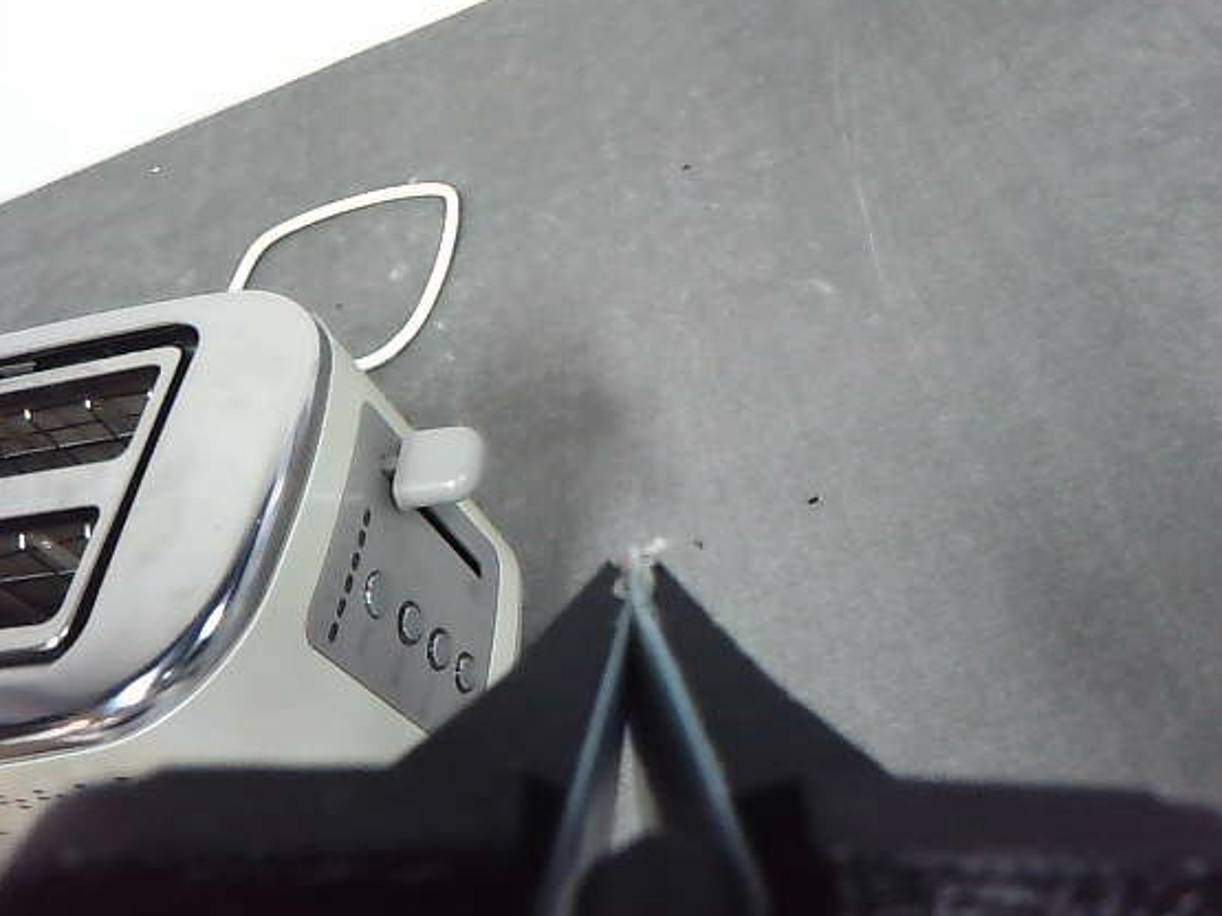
The estimated width of the button is 0.029 m.
Out of the toaster and the button, closest to the camera is the toaster.
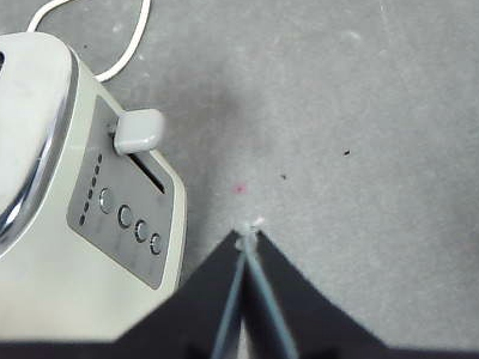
The estimated width of the grey lever button is 0.029 m.
